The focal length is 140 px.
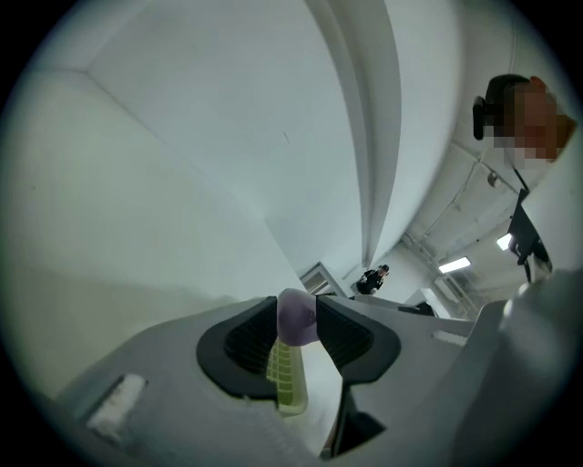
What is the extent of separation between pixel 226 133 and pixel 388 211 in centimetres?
121.5

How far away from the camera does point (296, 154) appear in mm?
488

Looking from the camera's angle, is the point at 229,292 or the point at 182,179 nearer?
the point at 229,292

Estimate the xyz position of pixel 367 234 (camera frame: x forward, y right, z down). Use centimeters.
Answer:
(172.0, 101.8, 4.7)

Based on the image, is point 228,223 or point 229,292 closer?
point 229,292

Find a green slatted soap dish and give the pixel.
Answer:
(288, 384)

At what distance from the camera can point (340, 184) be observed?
736 mm

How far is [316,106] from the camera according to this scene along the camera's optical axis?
0.379m

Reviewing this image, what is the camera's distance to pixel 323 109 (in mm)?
398

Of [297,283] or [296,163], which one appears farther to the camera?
[296,163]

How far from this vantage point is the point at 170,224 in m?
0.158

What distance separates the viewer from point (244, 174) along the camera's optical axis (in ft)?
1.464

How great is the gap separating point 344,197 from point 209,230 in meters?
0.811

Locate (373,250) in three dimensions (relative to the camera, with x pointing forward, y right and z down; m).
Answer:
(2.081, 1.360, 0.316)

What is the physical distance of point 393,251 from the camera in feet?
14.309

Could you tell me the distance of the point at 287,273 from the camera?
0.404 metres

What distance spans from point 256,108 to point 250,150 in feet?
0.419

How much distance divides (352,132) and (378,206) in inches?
30.18
